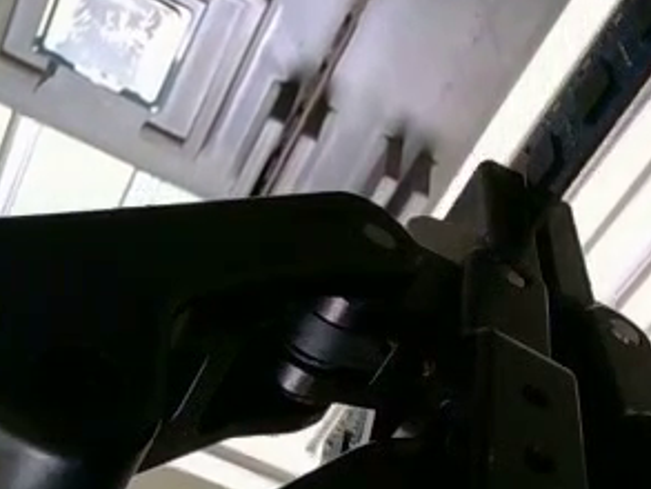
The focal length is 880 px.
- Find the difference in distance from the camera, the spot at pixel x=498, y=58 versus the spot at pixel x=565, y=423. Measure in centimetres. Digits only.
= 16.5
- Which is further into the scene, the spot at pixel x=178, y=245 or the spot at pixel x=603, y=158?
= spot at pixel x=603, y=158
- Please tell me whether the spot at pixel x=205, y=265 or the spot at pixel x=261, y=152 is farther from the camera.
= spot at pixel x=261, y=152
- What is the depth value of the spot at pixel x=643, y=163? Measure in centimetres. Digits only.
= 26.8
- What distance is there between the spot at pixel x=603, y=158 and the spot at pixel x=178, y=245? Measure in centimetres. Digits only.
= 20.4
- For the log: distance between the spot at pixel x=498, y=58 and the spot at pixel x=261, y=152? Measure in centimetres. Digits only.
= 7.4
